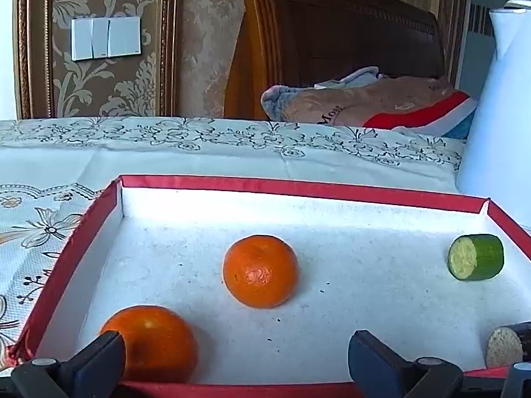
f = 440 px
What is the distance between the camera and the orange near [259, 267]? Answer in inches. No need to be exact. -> 9 in
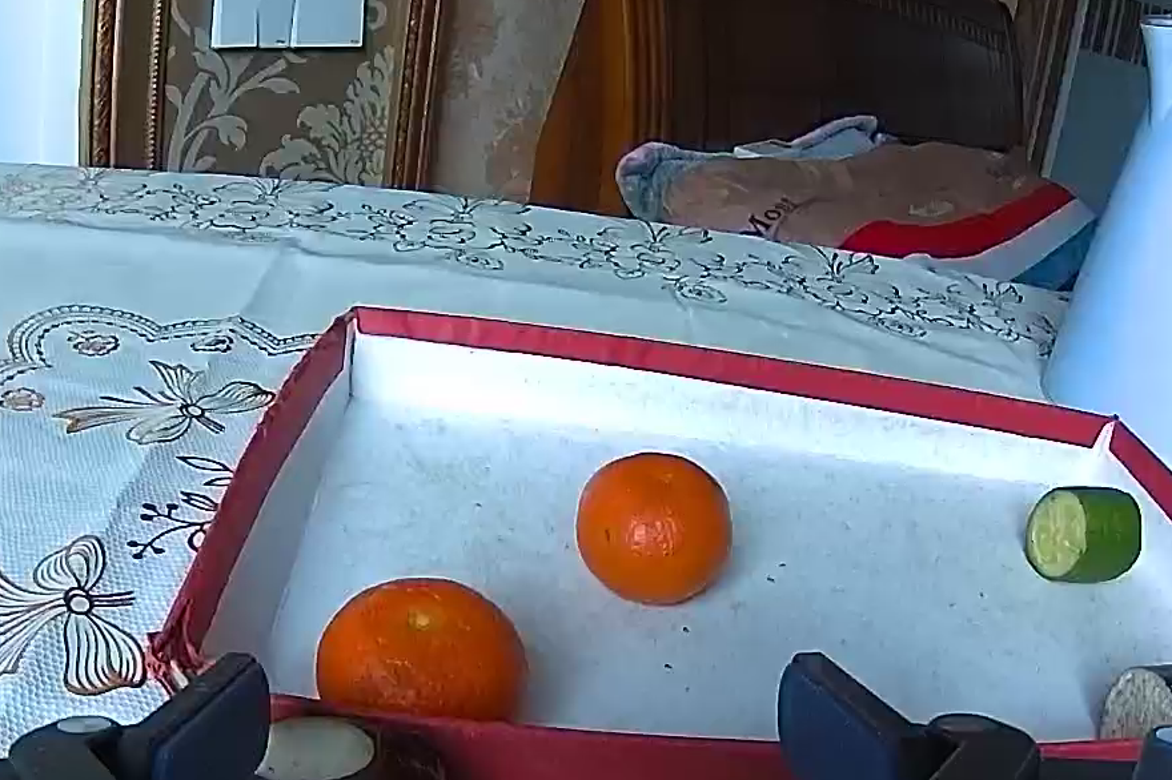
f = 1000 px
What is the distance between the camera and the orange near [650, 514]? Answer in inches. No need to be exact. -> 10 in
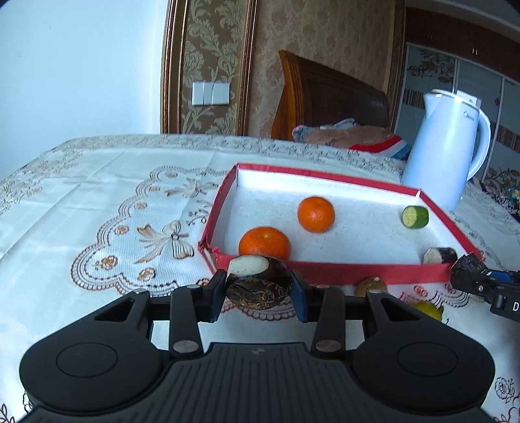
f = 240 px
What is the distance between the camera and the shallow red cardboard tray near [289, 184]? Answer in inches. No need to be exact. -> 14 in
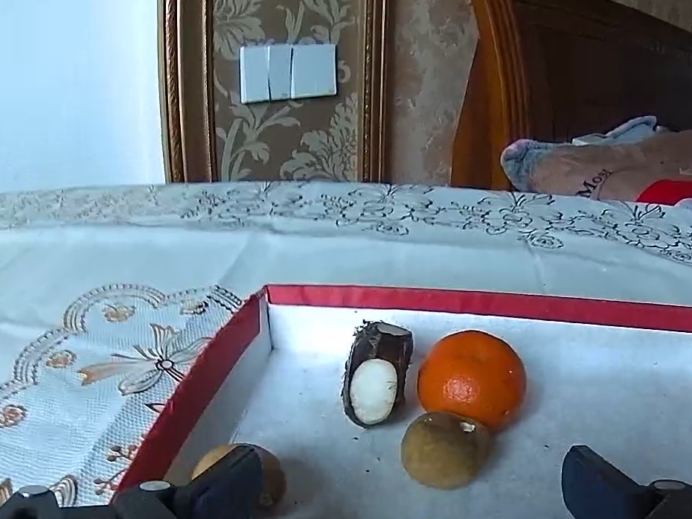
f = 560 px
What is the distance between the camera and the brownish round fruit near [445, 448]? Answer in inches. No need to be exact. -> 7 in
